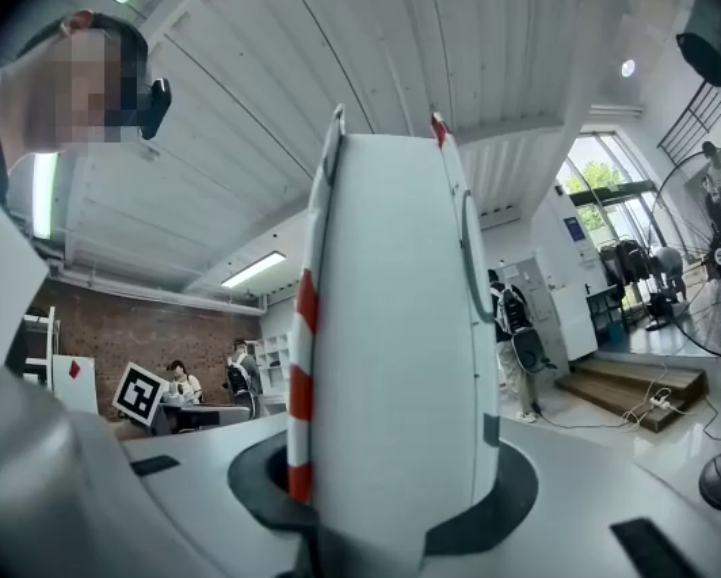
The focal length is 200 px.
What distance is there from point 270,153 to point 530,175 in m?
3.31

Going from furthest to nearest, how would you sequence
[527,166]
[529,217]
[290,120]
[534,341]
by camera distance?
[529,217], [527,166], [534,341], [290,120]

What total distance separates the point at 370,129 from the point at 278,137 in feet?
2.61

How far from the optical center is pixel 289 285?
4522 mm

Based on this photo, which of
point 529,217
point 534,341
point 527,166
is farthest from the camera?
point 529,217

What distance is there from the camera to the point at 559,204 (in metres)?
2.72

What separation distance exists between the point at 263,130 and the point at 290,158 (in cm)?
36.5

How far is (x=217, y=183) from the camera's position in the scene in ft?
5.71

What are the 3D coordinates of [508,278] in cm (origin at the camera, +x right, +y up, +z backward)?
(215.3, 17.4, -255.3)

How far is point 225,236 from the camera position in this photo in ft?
8.20

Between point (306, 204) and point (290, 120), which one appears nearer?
point (290, 120)

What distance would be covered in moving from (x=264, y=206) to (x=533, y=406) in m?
3.83

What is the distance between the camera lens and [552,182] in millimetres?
1981

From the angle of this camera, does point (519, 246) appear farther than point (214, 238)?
Yes

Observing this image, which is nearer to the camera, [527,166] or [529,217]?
[527,166]

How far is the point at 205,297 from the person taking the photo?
350.4 cm

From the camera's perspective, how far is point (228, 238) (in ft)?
8.31

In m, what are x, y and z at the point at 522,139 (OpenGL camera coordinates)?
(1.810, 1.786, -1.664)

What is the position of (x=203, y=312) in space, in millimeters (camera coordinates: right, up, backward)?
(-3064, -421, -3536)

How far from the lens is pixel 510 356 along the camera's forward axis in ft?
5.91

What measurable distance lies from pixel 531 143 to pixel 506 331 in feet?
7.57

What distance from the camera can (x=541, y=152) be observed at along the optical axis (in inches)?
67.63

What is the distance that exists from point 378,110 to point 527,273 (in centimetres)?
281.6
